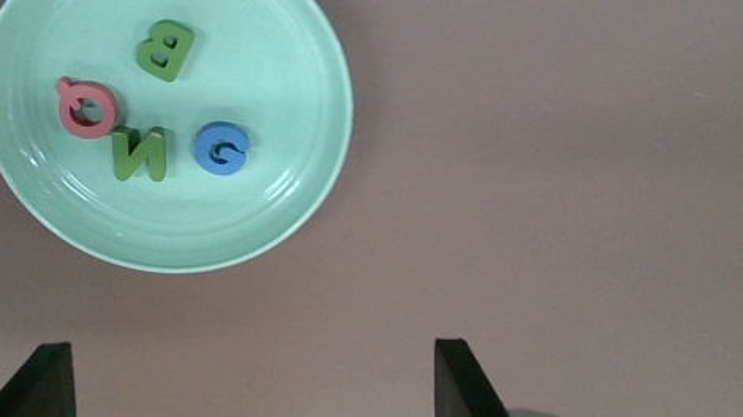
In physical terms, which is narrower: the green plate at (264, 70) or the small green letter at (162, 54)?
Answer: the small green letter
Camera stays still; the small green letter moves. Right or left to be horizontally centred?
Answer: right
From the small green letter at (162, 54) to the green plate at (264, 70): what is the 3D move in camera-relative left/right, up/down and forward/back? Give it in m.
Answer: 0.056 m to the right, 0.008 m down and 0.006 m forward
